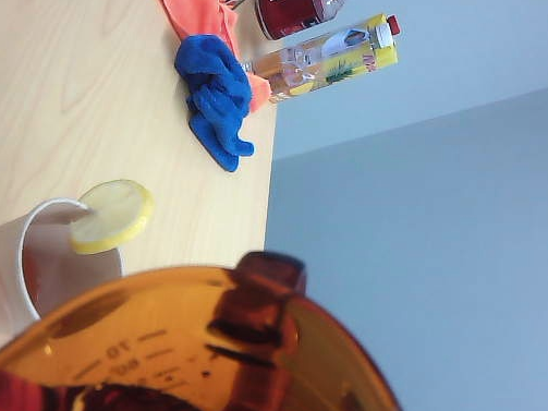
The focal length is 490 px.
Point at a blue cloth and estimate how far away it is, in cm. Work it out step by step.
Location: (215, 77)
Opposite edges: (203, 35), (234, 170)
Apparent size = √((234 - 203)² + (170 - 35)²) = 139 px
Physical size ≈ 17.4 cm
Depth = focal length × physical size / apparent size = 490 × 17.4 / 139 = 61.3 cm
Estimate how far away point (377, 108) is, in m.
2.30
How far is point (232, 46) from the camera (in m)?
0.74
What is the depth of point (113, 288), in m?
0.07
